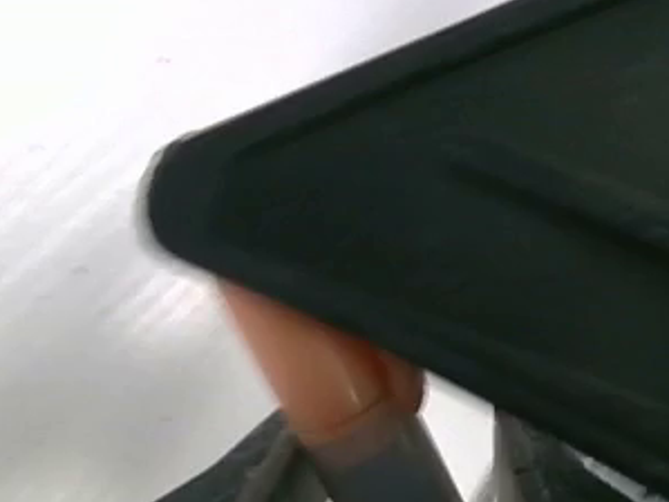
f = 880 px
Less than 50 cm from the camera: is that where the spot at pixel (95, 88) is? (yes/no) Yes
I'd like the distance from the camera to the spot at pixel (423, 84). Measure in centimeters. Approx. 9.3 cm
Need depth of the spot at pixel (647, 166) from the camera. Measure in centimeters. Approx. 9.0 cm
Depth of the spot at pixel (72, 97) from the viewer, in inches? Approx. 9.8 in
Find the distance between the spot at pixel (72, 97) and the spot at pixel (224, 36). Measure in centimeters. Approx. 5.4 cm
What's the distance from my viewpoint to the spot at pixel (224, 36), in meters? Approx. 0.280 m
